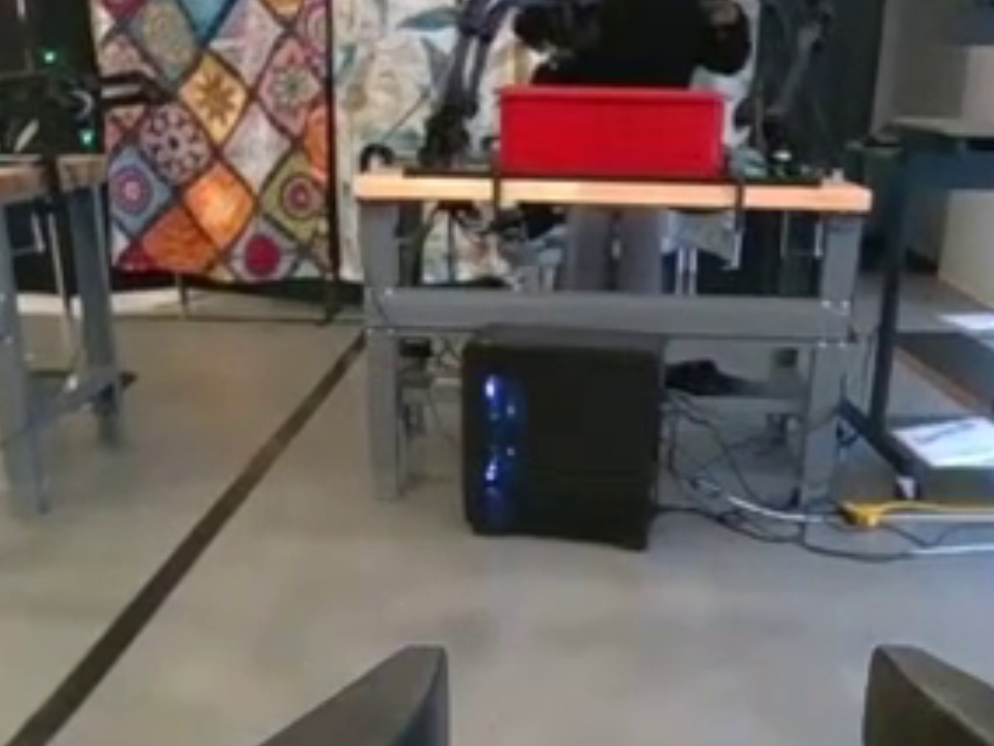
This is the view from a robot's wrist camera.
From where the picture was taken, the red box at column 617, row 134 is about 268.1cm away.
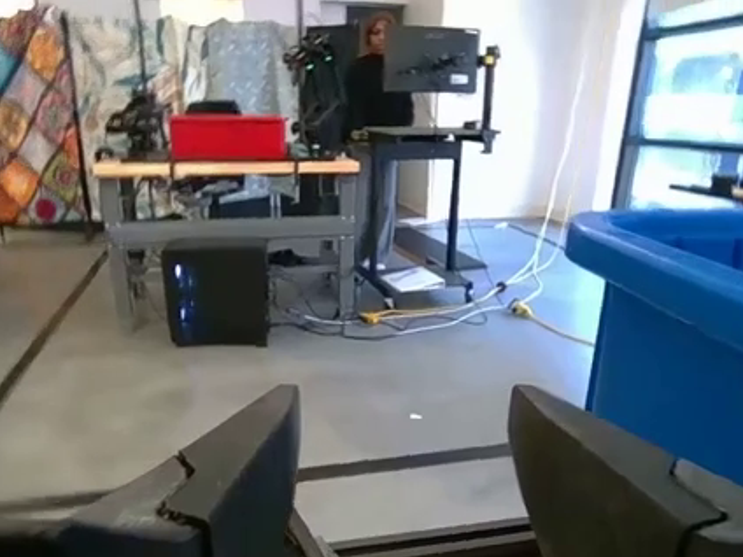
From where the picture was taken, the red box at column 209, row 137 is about 262.5cm away.
